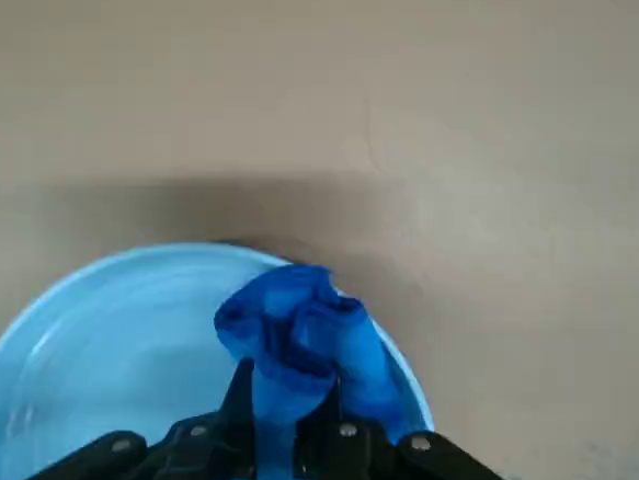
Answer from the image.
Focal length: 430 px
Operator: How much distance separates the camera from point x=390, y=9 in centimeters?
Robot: ~17.9 cm.
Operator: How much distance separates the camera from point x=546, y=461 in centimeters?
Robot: ~19.2 cm.
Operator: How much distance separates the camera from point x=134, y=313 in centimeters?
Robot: ~18.0 cm.
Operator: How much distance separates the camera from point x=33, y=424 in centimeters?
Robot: ~18.1 cm.
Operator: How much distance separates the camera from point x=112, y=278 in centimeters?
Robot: ~17.0 cm.
